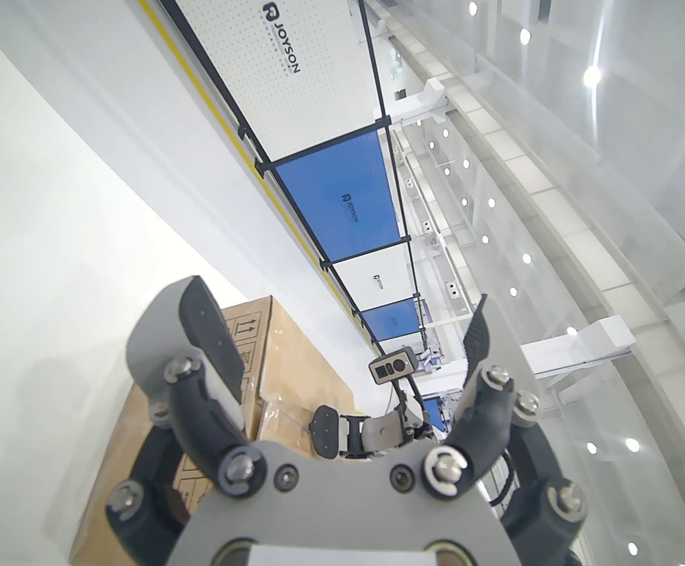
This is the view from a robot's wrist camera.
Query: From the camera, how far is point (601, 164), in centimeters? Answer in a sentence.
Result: The camera sees point (601, 164) at a depth of 628.2 cm.
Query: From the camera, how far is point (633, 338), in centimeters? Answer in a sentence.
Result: The camera sees point (633, 338) at a depth of 520.0 cm.
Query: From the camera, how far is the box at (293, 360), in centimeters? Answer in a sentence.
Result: The camera sees the box at (293, 360) at a depth of 32.5 cm.
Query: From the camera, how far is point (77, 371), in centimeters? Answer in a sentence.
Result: The camera sees point (77, 371) at a depth of 24.7 cm.
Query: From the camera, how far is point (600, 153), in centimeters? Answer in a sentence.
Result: The camera sees point (600, 153) at a depth of 619.1 cm.
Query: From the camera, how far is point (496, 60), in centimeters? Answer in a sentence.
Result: The camera sees point (496, 60) at a depth of 828.3 cm.
